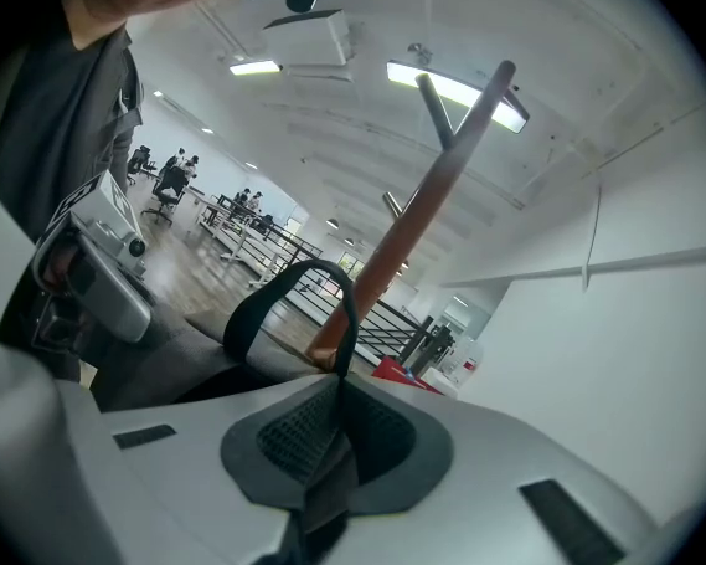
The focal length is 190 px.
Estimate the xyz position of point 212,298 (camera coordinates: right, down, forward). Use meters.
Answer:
(-1.746, 0.200, 2.001)

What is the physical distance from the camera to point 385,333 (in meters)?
3.84

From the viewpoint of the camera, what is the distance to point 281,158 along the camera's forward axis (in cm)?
391.3

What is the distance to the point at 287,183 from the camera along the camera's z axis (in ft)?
13.63

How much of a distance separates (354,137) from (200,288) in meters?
3.60

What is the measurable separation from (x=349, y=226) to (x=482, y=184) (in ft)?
10.09

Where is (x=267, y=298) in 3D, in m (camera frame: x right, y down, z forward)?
(-0.053, 0.010, 0.110)

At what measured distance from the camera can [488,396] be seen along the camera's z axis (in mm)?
1180

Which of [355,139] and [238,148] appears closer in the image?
[355,139]

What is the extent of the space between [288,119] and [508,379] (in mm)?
5535

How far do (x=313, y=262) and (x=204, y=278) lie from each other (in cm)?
294.0

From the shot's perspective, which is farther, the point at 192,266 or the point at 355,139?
the point at 355,139

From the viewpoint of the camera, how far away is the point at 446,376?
1.63 metres

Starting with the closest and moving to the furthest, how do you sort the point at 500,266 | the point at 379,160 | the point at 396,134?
the point at 500,266 → the point at 396,134 → the point at 379,160

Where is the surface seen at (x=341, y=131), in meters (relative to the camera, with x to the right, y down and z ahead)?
(-0.185, -2.885, 3.016)

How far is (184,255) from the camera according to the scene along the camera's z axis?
2.31 m

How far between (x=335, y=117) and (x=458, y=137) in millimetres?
3767

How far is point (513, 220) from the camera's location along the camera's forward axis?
2.38m

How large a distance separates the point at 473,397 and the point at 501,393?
300 millimetres

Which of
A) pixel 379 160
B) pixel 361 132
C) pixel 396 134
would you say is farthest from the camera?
pixel 379 160

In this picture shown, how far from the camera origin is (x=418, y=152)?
2.61 m

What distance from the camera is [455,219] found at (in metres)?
3.74
